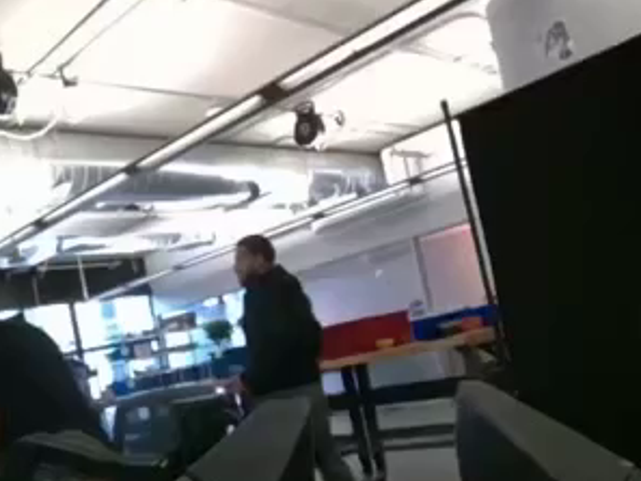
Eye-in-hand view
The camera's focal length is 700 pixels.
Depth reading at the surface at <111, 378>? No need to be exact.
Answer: Roughly 464 cm from the viewpoint.
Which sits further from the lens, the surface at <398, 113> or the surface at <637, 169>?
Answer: The surface at <398, 113> is further.
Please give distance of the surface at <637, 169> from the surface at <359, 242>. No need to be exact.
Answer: roughly 394 cm
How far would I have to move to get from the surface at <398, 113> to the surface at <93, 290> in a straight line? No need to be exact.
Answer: ~243 cm
